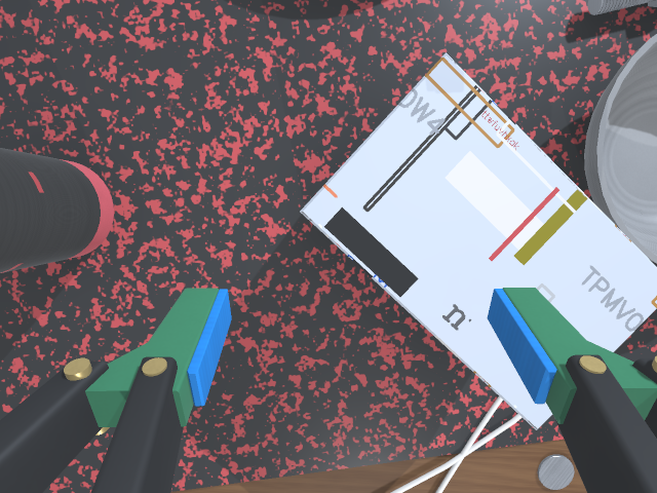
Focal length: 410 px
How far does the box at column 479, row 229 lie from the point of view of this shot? 14.9 cm
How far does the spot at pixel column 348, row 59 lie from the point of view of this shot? 23.2 cm
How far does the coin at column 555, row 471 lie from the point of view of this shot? 25.9 cm
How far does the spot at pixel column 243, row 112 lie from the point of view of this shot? 23.2 cm
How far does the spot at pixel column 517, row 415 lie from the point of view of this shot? 25.3 cm
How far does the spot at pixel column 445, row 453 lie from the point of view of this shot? 25.6 cm
